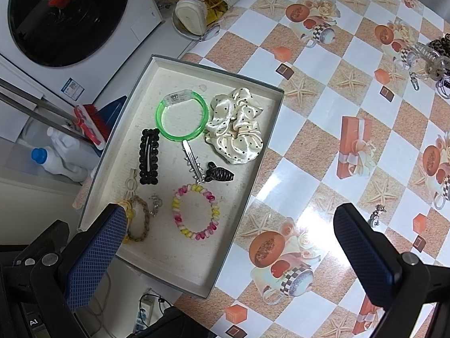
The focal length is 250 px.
Operator: Before the grasp: does the scrunchie @ (238, 127) fit within a 0.03 m grip aperture? (Y/N)
Robot: N.
Operator: How far away from the viewer does the tray @ (178, 282) sit?
Robot: 0.282 m.
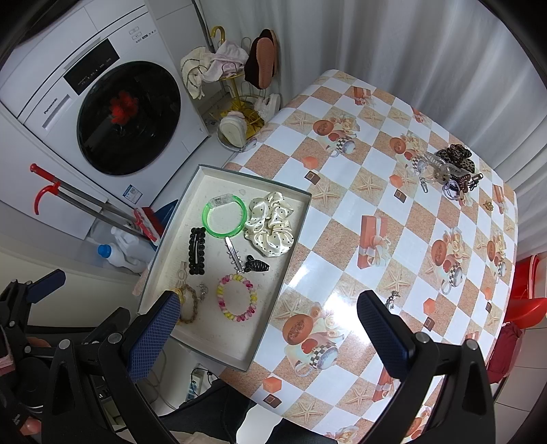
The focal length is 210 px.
Operator: Before the grasp: does the cream scrunchie @ (270, 224) fit within a 0.13 m grip aperture? (Y/N)
Robot: Y.
Operator: How far away from the viewer does the shallow white tray @ (291, 253) sit?
Robot: 0.310 m.
